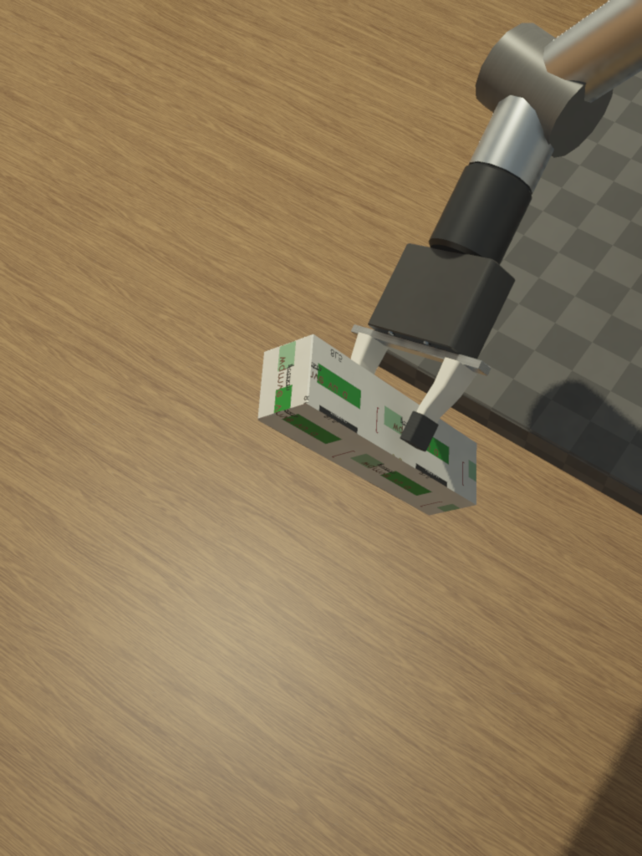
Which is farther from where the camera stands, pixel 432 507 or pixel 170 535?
pixel 170 535

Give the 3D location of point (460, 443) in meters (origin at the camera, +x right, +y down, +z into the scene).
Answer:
(0.098, 0.011, 0.788)

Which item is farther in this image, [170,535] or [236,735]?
[170,535]

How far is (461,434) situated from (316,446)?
12.9cm

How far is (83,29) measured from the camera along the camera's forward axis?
92.76 inches

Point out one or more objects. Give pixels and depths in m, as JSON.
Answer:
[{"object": "box", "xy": [364, 426], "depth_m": 0.700}]

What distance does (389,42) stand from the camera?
2339 millimetres

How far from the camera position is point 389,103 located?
7.352ft

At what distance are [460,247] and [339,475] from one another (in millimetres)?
1071

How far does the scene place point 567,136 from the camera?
75.7 cm

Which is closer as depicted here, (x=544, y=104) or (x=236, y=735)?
(x=544, y=104)

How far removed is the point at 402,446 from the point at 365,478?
0.136ft

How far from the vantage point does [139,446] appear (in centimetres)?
181.1

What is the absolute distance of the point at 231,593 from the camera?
1.68 m

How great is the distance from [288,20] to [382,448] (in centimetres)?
188.4

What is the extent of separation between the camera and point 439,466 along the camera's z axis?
29.89 inches

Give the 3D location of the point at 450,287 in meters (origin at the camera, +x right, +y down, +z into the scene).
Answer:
(0.084, -0.092, 0.731)

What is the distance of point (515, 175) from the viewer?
0.74 m
